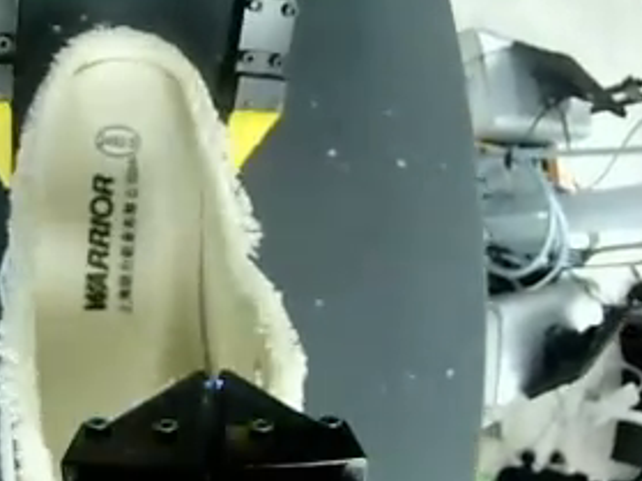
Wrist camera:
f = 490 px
Input: What's the camera's distance to the spot at pixel (302, 194)?
Output: 23.8 centimetres
Input: What's the camera's distance to the spot at pixel (58, 321)?
Output: 15.7 centimetres
Input: What's the camera's distance to the spot at pixel (291, 60)?
Output: 23.8 centimetres
Input: What's the camera's distance to the insole at (132, 238)?
Output: 17.1 centimetres
